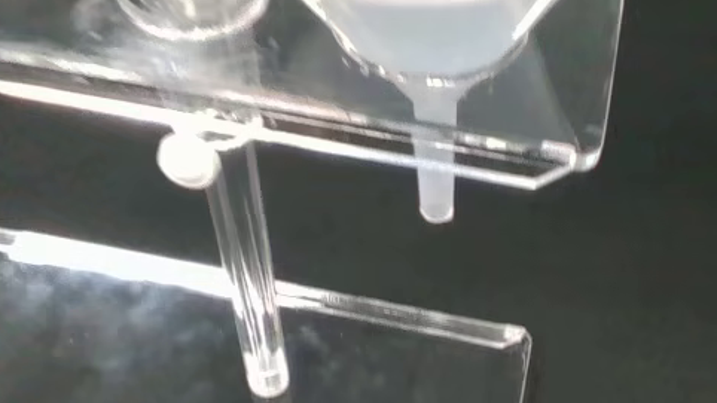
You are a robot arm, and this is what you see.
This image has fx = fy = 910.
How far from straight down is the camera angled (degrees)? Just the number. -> 41
